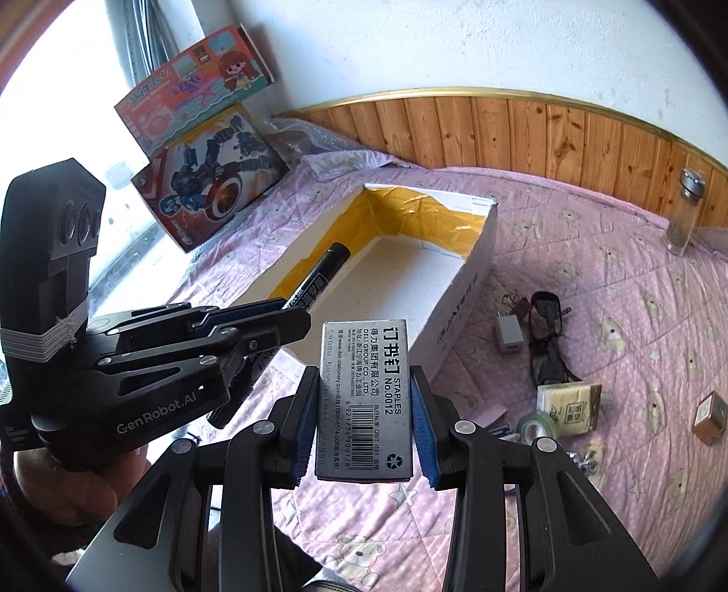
(1) What's the distance from my viewpoint to the point at (497,425), in centimeters?
Solution: Around 26.1 cm.
(2) What's the distance from my viewpoint to the point at (391,273), in centimeters?
Solution: Around 46.3 cm.
(3) What's the distance from my viewpoint to the point at (567,261), in centimeters?
Solution: Around 38.0 cm.
(4) What's the distance from my viewpoint to the point at (430,242), in centimeters?
Solution: Around 46.6 cm.
(5) What's the distance from my viewpoint to the point at (357,225), in centimeters?
Solution: Around 47.4 cm.
(6) What's the distance from my viewpoint to the point at (206,468), in centimeters?
Solution: Around 6.0 cm.
(7) Give me the direct distance from the point at (567,261) to the point at (391,273). Use centimeters.
Solution: Around 31.1 cm.
